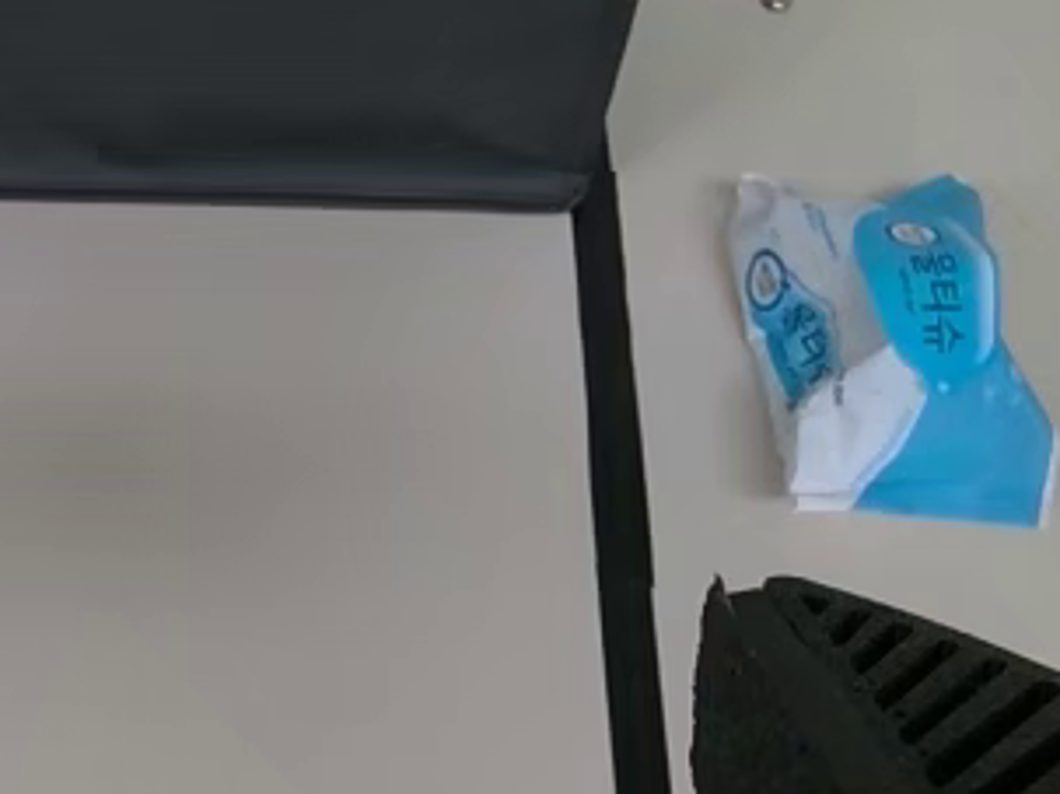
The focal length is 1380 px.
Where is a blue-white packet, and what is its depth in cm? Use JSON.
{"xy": [900, 403], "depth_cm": 44.9}
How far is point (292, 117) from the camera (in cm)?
50.6
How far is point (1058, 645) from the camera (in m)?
0.464
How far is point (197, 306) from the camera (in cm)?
52.0
